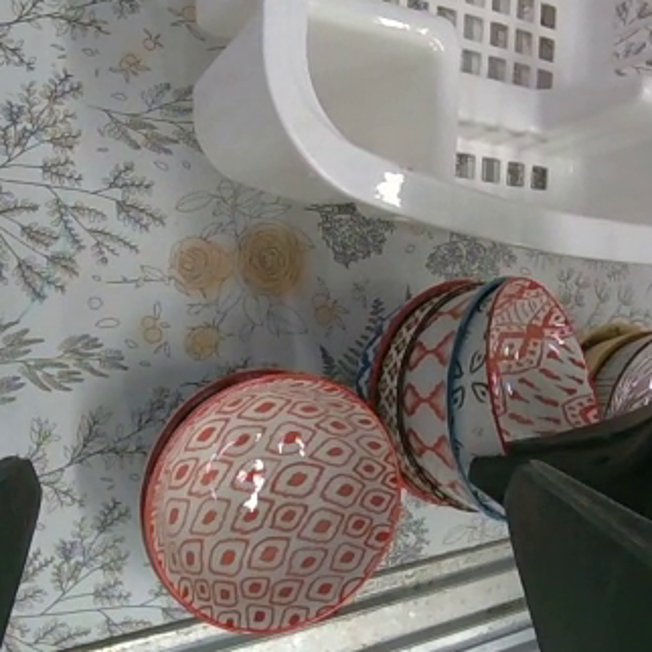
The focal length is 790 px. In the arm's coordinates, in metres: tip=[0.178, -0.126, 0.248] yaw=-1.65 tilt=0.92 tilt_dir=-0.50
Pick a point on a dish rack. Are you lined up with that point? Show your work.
Dish rack: pixel (569, 63)
Going straight down, the gripper lands at: (29, 383)
Error right in the image ~ 0.329 m
Error up in the image ~ 0.194 m
Image right, in the arm's axes = (cos(yaw), sin(yaw)) = (cos(-1.65), sin(-1.65)) = (-0.079, -0.997)
Image up, in the arm's axes = (-sin(yaw), cos(yaw)) = (0.997, -0.079)
Move = error right * image right + error up * image up = 0.329 * (-0.079, -0.997) + 0.194 * (0.997, -0.079) = (0.167, -0.343) m
Target = tip + move = (0.178, -0.126) + (0.167, -0.343) = (0.345, -0.469) m
Distance to move = sqrt(0.167**2 + (-0.343)**2) = 0.381 m
Lined up (within 0.02 m)? 0.381 >= 0.02, so no
